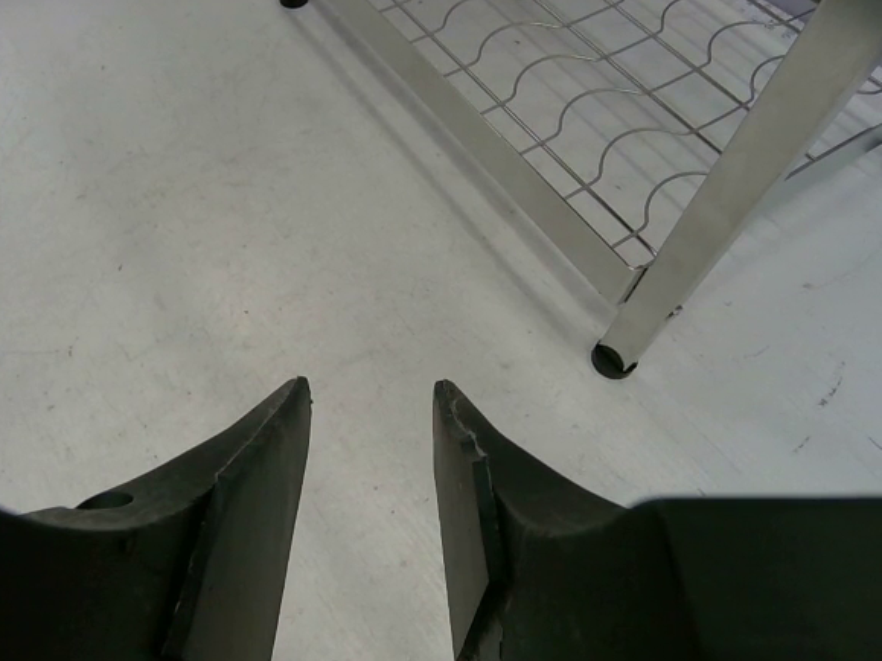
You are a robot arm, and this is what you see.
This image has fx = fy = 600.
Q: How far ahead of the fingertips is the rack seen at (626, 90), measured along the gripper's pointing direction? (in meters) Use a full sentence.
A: The axial distance from the jaws to the rack seen at (626, 90) is 0.316 m.
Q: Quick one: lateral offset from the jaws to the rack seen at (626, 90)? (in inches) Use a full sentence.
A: The sideways correction needed to align the end effector with the rack seen at (626, 90) is 6.6 in to the right.
